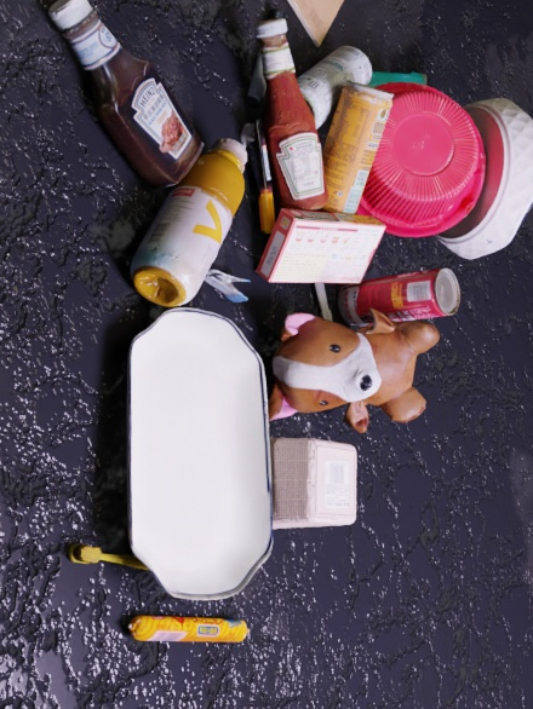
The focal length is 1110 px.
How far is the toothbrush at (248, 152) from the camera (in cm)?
115.7
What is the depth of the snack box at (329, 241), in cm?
121.5
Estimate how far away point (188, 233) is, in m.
1.034
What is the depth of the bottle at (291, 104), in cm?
119.1
